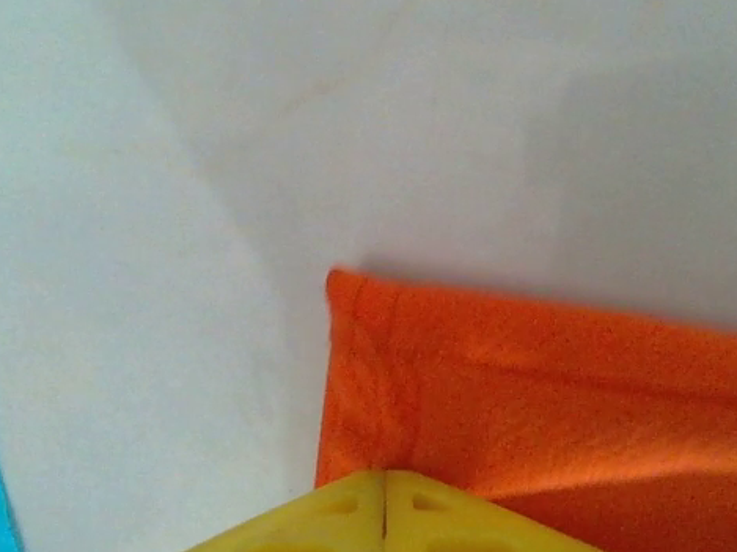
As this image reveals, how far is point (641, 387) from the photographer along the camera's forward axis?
8.4cm

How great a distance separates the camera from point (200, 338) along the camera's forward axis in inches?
4.31

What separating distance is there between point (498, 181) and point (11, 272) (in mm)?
98

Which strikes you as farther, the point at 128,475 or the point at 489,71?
the point at 128,475

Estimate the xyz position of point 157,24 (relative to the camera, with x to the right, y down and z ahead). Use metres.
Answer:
(-0.035, -0.041, 0.101)

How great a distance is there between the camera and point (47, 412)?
0.127m

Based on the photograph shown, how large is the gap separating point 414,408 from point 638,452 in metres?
0.032

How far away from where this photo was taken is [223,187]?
102 millimetres

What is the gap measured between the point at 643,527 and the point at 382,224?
0.057 metres

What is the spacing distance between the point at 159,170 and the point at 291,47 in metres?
0.032

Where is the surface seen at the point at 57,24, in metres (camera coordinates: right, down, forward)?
(-0.055, -0.044, 0.108)

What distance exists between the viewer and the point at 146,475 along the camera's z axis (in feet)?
0.395

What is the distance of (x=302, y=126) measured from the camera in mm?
95

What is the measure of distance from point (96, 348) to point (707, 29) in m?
0.113

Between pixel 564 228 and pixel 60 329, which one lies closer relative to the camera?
pixel 564 228

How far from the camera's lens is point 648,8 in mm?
76

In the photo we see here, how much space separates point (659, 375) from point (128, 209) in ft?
0.296

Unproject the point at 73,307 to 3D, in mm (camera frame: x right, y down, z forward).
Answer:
(-57, 6, 119)

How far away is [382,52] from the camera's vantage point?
89 mm

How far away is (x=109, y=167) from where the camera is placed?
4.32 inches

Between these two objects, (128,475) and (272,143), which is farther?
(128,475)
